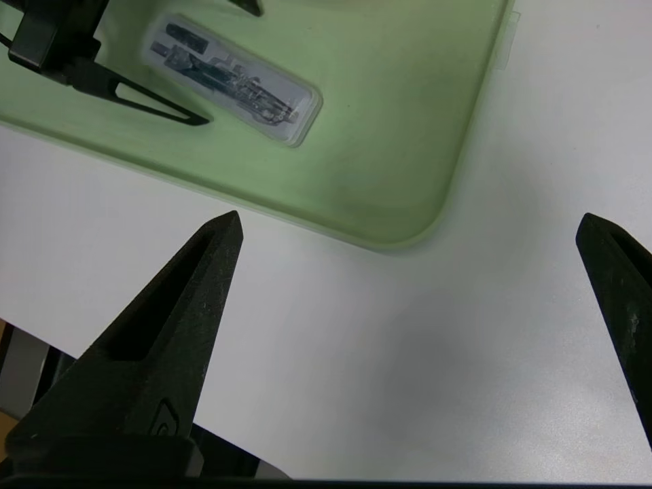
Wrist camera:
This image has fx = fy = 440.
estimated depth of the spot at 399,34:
24.4 cm
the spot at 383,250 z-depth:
24.5 cm
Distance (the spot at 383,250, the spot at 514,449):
12.3 cm
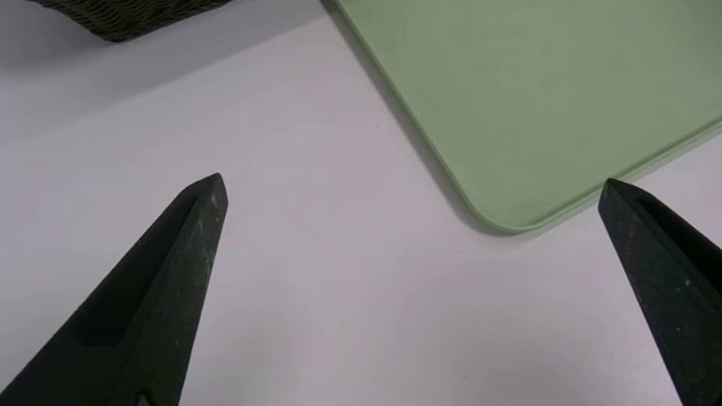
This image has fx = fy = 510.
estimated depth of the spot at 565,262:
32.0 cm
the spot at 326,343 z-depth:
30.3 cm
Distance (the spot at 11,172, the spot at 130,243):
10.4 cm
